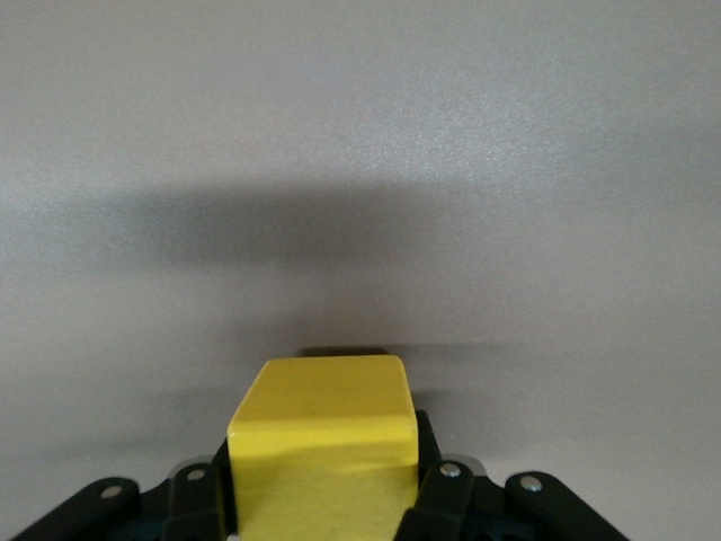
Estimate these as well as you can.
Query: between the small bright yellow cube @ (x=321, y=445) and the surface at (x=503, y=35) which is further from camera
a) the small bright yellow cube @ (x=321, y=445) b) the surface at (x=503, y=35)
Result: b) the surface at (x=503, y=35)
Query: Going by depth from the camera, is the surface at (x=450, y=163) the nearer one relative to the surface at (x=533, y=511)?
a) Yes b) No
Result: b) No
Query: What's the distance to the surface at (x=526, y=377) from the camera position?
a) 168 millimeters b) 90 millimeters
Result: a) 168 millimeters
Query: How far from the camera would you say the surface at (x=242, y=324) is?
a) 313 millimeters b) 89 millimeters c) 167 millimeters
Result: c) 167 millimeters
Query: Please tell me the depth of the surface at (x=90, y=171) as seen from the camera.
a) 158 millimeters b) 253 millimeters
Result: a) 158 millimeters
Query: Camera-to-surface at (x=198, y=334) range?
a) 99 millimeters b) 168 millimeters
Result: b) 168 millimeters
Query: distance from the surface at (x=450, y=163) to the small bright yellow cube @ (x=321, y=445)?
a) 26 millimeters b) 102 millimeters c) 52 millimeters
Result: b) 102 millimeters
